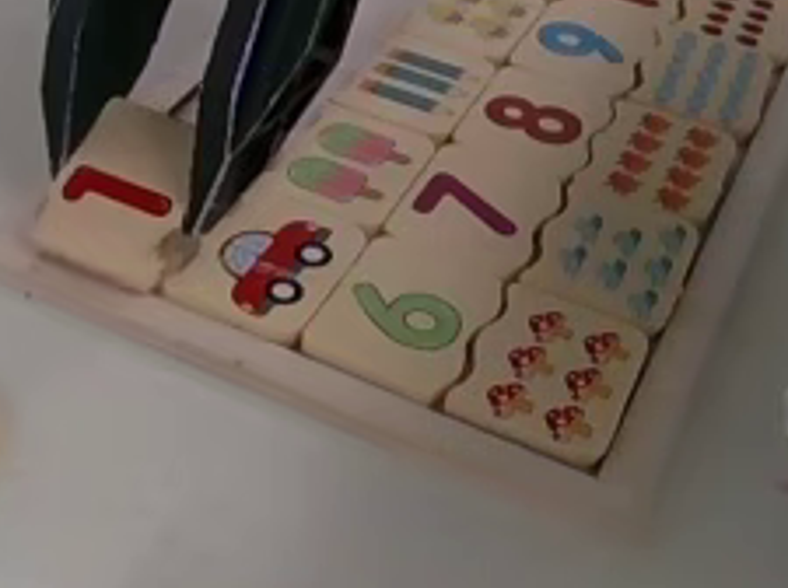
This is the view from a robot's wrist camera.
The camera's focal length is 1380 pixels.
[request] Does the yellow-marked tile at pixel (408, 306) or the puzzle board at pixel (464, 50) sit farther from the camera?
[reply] the puzzle board
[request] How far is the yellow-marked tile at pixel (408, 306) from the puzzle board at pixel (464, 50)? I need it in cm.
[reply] 9.2 centimeters
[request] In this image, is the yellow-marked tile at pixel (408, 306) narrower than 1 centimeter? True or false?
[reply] false
